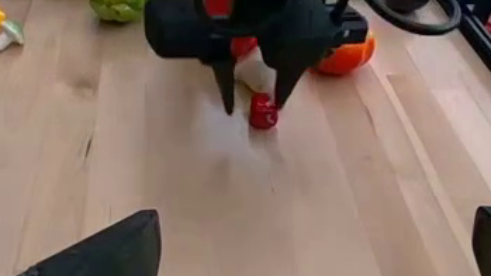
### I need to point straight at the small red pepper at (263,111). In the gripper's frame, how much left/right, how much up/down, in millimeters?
17 to the left and 63 down

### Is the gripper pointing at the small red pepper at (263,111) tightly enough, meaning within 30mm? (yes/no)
no

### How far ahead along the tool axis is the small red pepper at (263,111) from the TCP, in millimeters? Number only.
349

